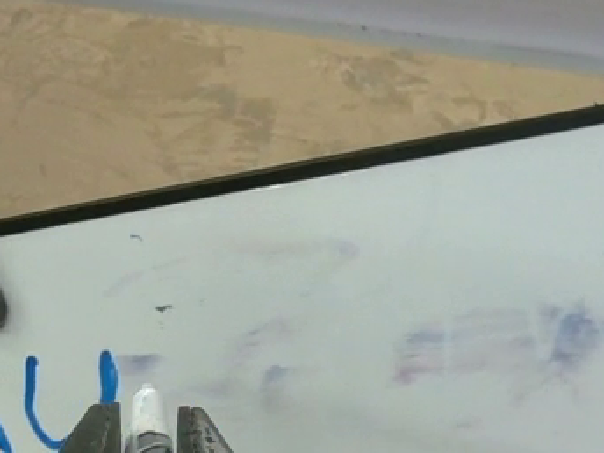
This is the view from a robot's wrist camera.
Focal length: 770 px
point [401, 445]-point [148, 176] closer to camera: point [401, 445]
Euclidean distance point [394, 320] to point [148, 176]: 0.356 m
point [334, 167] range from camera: 0.243 m
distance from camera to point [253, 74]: 0.618 m
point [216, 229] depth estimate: 0.242 m
